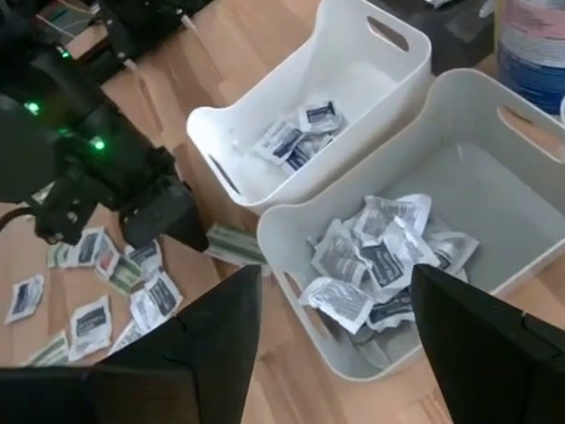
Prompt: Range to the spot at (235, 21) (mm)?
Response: about 546 mm

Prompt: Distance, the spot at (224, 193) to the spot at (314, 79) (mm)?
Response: about 150 mm

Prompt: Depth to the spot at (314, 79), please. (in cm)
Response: about 39.3 cm

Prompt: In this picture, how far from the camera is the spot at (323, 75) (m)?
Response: about 0.394 m

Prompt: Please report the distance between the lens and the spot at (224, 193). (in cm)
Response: about 42.2 cm

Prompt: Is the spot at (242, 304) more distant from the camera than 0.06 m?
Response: yes

